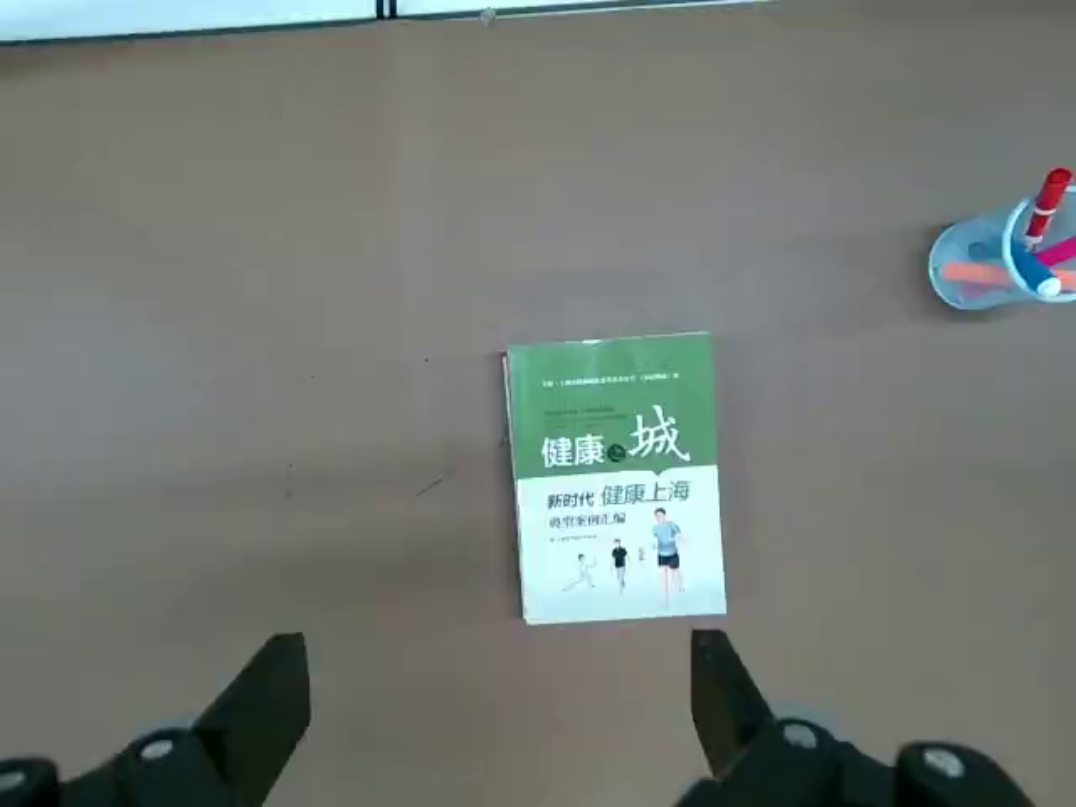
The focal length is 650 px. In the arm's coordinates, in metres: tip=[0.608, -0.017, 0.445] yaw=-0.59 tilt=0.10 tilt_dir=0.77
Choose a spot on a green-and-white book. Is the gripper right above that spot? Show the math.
Green-and-white book: pixel (616, 481)
Where the gripper would land: (522, 461)
Gap right in the image ≈ 0.079 m
Gap up in the image ≈ -0.018 m
Image right, in the arm's axes = (cos(yaw), sin(yaw)) = (cos(-0.59), sin(-0.59)) = (0.831, -0.556)
Image up, in the arm's axes = (-sin(yaw), cos(yaw)) = (0.556, 0.831)
Move = gap right × image right + gap up × image up = 0.079 × (0.831, -0.556) + (-0.018) × (0.556, 0.831) = (0.056, -0.059) m
Target = tip + move = (0.608, -0.017) + (0.056, -0.059) = (0.664, -0.076) m
Distance to move = √(0.056² + (-0.059)²) = 0.081 m
Lined up (within 0.02 m)? 0.081 ≥ 0.02, so no
